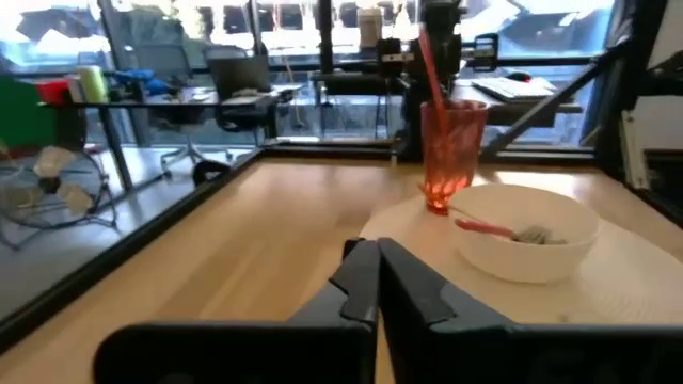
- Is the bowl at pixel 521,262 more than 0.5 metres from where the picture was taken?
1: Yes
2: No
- 2
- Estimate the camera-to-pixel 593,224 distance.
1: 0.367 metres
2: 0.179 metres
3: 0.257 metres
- 1
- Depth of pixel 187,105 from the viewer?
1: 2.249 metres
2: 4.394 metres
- 1
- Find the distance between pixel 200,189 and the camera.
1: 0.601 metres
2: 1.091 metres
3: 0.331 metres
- 1
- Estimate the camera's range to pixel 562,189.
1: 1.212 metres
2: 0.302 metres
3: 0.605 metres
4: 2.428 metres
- 3
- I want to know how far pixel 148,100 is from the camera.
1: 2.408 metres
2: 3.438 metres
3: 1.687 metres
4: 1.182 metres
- 1
